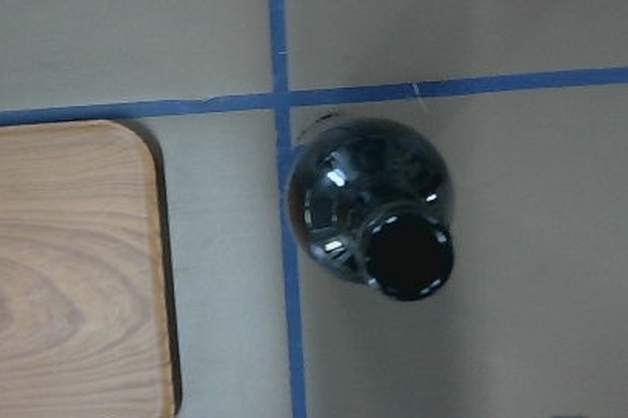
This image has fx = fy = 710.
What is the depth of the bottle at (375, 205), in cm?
30.5
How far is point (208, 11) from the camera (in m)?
0.443
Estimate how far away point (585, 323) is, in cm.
46.8
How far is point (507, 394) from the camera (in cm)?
47.5
